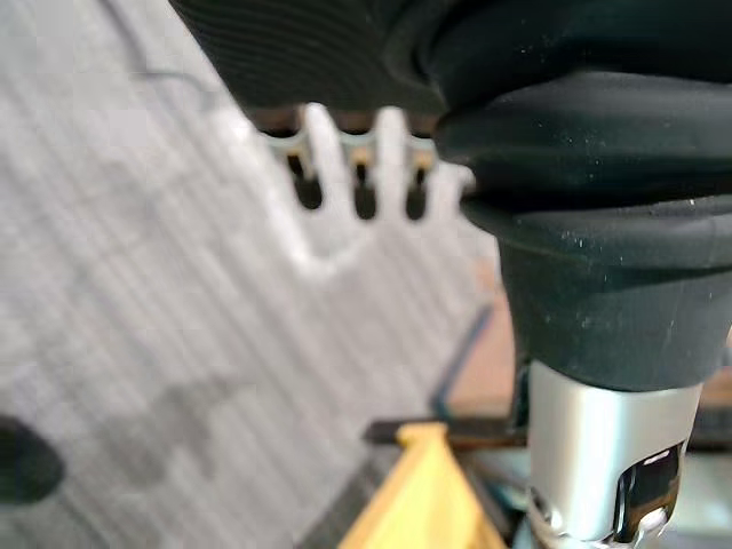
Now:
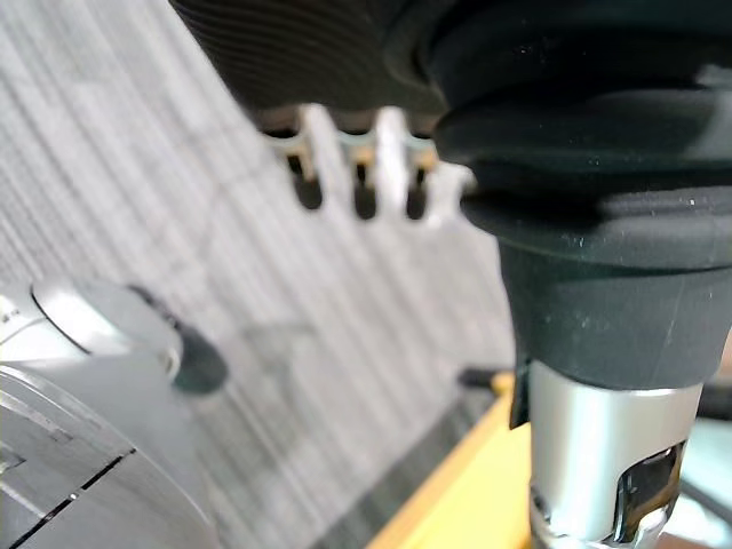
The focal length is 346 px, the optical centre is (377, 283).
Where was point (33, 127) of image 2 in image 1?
out of view
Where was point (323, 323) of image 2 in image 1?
[202, 391]
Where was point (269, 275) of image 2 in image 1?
[130, 340]
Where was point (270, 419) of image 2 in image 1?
[128, 522]
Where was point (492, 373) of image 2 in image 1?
[398, 425]
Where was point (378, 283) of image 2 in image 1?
[270, 339]
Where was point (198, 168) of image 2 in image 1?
[37, 220]
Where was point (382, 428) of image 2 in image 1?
[279, 507]
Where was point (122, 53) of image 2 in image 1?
out of view
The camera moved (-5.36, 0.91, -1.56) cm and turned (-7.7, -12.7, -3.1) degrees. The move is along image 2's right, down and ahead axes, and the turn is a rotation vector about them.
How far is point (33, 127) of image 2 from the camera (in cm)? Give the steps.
In image 1: out of view, so can't triangulate
Depth ≈ 44.9 cm
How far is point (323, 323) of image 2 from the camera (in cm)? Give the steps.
In image 1: (202, 391)
Lens distortion: small
Without the rotation = (202, 391) rotated by (7.7, 12.7, 3.1) degrees = (290, 329)
Parallax in x = 290 − 323 = -33 px
Pixels from centre = 290 − 377 = -87 px
Depth = (focal length × move right − pixels from centre × move ahead) ÷ parallax = (346 × (-5.36) − (-87) × (-1.56)) ÷ (-33) = (-1854.56 − 135.72) ÷ (-33) = -1990.28 ÷ (-33) = 60.3 cm
